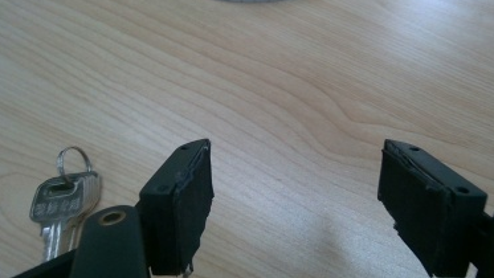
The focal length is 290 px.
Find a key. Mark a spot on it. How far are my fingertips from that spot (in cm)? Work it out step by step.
Where the fingertips would meet: at (293, 159), depth ~ 11.2 cm
Key: at (60, 200), depth ~ 12.9 cm
Ahead = object depth - fingertip depth = 12.9 - 11.2 = 1.7 cm
Right of the fingertips ~ -10.4 cm
Down from the fingertips ~ 2.0 cm
Distance = sqrt(ahead**2 + right**2 + down**2) = sqrt(1.7**2 + (-10.4)**2 + 2.0**2) = 10.7 cm
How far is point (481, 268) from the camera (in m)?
0.066
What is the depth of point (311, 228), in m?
0.139
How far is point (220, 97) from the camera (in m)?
0.172
